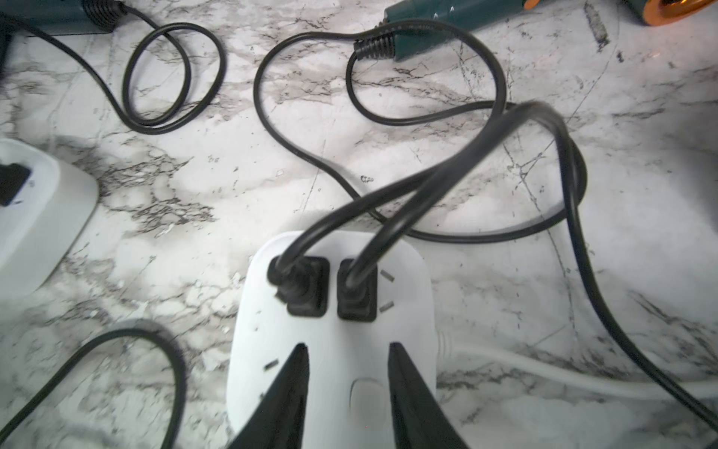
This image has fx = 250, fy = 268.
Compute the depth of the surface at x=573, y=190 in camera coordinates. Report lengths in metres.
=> 0.143 m.
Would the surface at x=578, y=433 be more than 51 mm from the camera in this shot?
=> Yes.
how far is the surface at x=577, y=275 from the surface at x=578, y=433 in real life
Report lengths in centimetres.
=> 7.2 cm.
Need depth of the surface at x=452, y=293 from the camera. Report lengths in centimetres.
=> 14.8 cm.
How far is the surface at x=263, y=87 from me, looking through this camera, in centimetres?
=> 21.8 cm.
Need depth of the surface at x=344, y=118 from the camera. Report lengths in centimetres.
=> 19.7 cm.
